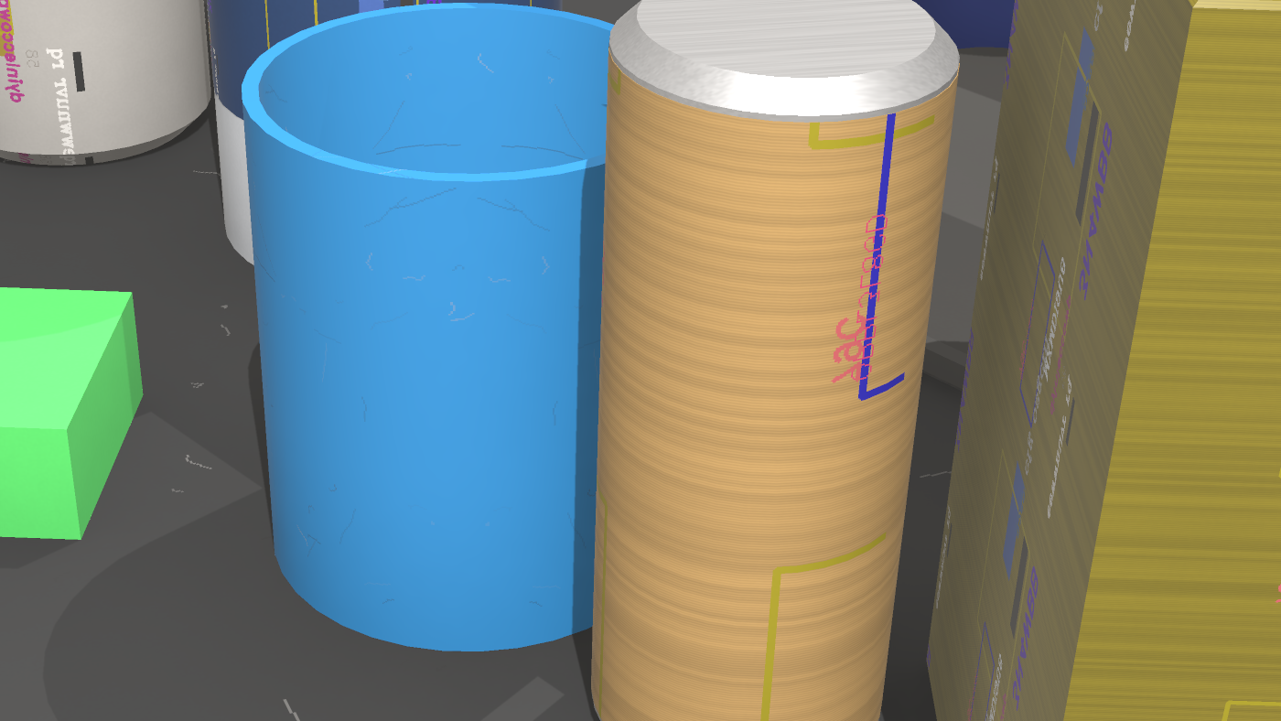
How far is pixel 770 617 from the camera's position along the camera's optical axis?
331 millimetres

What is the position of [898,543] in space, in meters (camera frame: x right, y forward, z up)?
(0.044, 0.345, -0.031)

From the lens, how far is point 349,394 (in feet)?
1.191

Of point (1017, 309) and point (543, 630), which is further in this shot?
point (543, 630)

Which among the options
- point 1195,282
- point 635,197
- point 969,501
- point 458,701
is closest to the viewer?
point 1195,282

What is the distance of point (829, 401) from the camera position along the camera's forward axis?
31.2 cm

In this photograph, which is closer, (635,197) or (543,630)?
(635,197)

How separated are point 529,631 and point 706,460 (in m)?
0.084

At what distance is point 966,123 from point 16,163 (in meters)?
0.266

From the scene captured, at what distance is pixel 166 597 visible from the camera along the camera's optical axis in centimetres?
39.8

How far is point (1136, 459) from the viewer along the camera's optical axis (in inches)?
9.77

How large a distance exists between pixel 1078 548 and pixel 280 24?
272 millimetres

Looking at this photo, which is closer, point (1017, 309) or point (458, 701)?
point (1017, 309)

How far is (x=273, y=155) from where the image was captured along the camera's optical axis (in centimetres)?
35.1

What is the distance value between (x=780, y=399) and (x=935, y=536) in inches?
4.91

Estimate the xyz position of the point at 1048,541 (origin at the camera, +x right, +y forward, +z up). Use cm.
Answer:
(5.6, 28.2, -2.5)

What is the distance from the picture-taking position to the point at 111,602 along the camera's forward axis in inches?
15.58

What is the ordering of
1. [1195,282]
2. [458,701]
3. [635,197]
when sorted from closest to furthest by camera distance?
[1195,282]
[635,197]
[458,701]

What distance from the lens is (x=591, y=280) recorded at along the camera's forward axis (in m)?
0.354

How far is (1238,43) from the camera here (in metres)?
0.221

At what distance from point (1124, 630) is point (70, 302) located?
264mm

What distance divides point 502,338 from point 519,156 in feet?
0.252

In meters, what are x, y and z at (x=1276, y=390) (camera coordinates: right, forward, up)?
(0.076, 0.243, -0.004)
